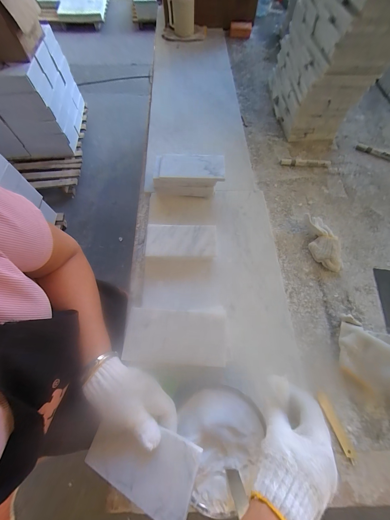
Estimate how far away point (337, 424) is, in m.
0.34
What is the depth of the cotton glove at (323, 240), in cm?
46.4
